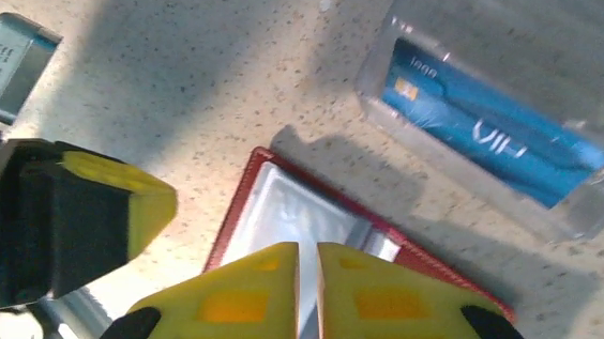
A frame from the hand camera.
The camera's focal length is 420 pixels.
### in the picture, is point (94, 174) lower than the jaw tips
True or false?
False

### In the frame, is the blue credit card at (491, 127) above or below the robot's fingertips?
Above

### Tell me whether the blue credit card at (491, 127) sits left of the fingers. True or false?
False

